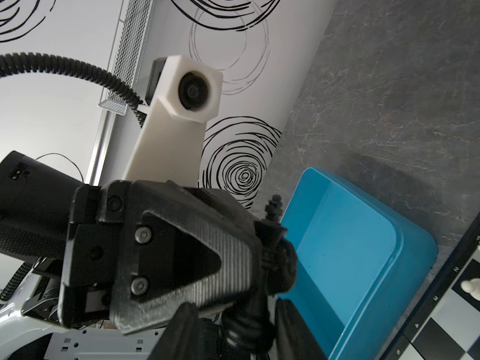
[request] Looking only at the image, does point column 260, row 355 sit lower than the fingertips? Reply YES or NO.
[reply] YES
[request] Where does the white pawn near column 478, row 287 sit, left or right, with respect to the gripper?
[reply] right
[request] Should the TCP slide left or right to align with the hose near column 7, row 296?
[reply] left
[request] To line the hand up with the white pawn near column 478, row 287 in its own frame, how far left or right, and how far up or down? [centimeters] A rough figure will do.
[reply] 19 right, 8 down
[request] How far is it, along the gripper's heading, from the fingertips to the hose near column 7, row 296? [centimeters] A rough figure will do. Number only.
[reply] 13
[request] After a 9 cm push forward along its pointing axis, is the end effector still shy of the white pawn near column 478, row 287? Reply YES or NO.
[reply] NO
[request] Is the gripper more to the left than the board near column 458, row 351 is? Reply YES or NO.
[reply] YES
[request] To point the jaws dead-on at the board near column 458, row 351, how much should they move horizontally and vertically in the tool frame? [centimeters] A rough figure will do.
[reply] 19 right, 14 down
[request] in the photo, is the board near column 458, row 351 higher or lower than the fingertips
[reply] lower
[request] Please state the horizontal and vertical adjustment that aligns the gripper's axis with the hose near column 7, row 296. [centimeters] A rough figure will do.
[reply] 24 left, 15 down
